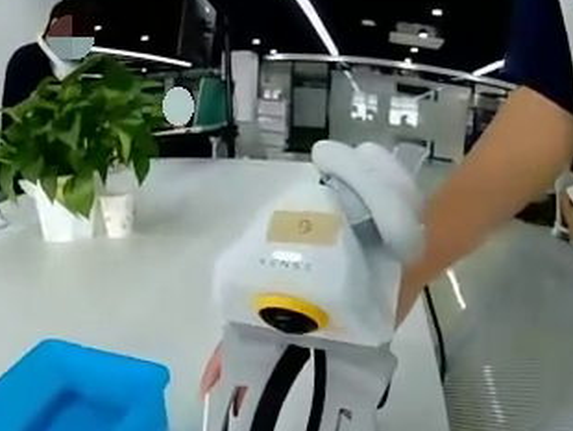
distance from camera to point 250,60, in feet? about 19.6 feet
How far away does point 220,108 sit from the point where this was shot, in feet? about 6.1 feet
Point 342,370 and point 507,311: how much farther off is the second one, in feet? about 0.5 feet
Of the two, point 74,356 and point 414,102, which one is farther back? point 414,102
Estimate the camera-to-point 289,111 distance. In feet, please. about 19.9 feet
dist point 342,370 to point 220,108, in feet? about 6.0 feet
